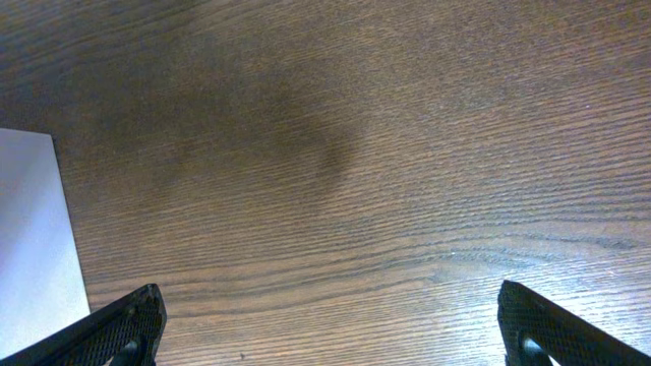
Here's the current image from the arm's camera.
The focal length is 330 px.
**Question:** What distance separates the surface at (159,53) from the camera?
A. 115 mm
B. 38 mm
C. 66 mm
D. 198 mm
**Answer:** D. 198 mm

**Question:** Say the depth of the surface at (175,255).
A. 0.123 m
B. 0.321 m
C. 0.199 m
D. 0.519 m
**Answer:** C. 0.199 m

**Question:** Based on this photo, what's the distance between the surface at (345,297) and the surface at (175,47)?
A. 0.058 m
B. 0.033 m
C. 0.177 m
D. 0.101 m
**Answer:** C. 0.177 m

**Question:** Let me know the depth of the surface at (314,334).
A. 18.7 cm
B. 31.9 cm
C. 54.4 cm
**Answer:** A. 18.7 cm

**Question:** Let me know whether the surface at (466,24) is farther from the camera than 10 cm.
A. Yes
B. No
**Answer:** A. Yes

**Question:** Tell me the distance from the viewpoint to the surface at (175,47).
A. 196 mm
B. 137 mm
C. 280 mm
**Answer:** A. 196 mm

